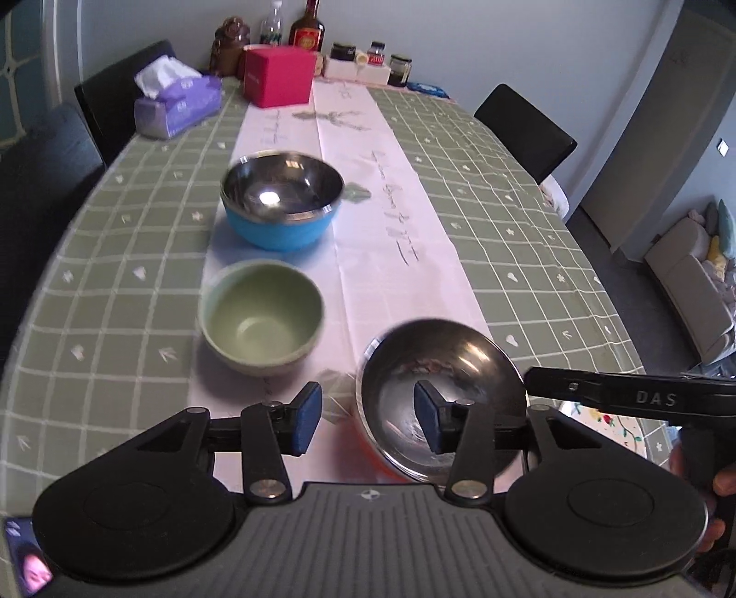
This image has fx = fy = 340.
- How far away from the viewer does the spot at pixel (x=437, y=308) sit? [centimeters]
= 36.2
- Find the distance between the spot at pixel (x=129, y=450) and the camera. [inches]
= 2.4
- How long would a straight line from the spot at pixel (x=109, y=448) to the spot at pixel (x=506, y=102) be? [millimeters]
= 1086
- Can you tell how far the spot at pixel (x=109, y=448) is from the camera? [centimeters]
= 19.6
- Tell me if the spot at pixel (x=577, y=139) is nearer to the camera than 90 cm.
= No
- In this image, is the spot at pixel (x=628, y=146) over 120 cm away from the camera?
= Yes
